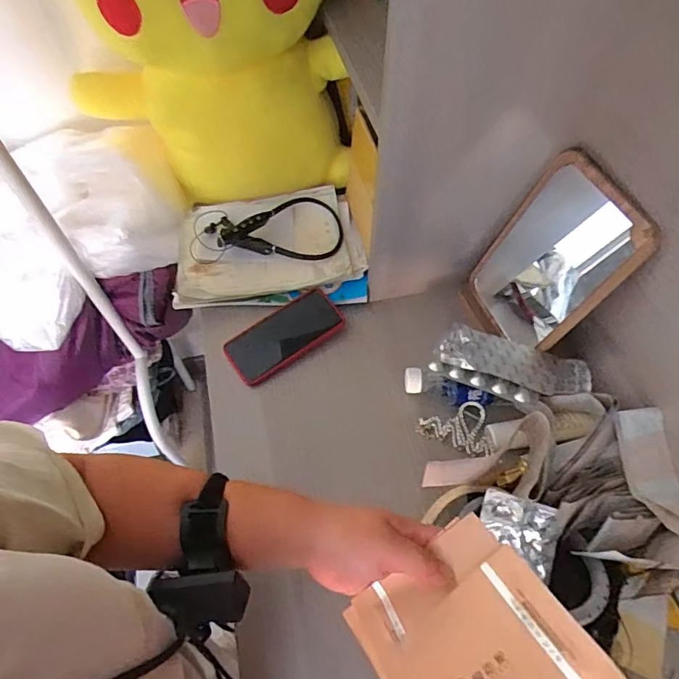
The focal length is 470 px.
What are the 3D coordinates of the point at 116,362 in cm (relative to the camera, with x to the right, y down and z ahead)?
(-48.1, 4.9, 101.8)

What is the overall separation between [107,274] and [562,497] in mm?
761

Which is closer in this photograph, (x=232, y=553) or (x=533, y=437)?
(x=232, y=553)

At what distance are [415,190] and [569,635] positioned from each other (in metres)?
0.46

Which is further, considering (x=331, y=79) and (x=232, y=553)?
(x=331, y=79)

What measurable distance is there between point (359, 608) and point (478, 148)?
477 millimetres

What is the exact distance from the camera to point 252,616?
53.1cm

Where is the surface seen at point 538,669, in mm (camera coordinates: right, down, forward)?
(130, 216, 309)

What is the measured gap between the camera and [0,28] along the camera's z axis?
636 mm

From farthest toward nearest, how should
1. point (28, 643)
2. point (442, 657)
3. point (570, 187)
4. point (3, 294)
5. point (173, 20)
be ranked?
1. point (3, 294)
2. point (570, 187)
3. point (173, 20)
4. point (442, 657)
5. point (28, 643)

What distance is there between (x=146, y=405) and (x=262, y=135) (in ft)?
2.16

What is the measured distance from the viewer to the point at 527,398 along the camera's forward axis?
1.763 ft

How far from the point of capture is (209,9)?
0.52 m

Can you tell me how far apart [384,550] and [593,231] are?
4.526 feet

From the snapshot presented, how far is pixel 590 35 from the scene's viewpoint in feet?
1.46

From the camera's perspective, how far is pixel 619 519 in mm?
462

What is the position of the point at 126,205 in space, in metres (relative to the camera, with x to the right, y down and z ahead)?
(-0.335, -0.210, 0.742)

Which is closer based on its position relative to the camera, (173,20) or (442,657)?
(442,657)

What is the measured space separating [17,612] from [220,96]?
1.967 feet

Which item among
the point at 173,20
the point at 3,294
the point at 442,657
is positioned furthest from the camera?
the point at 3,294

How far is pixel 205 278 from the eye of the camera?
698 millimetres

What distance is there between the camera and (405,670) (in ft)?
1.17

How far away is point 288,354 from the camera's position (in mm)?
664
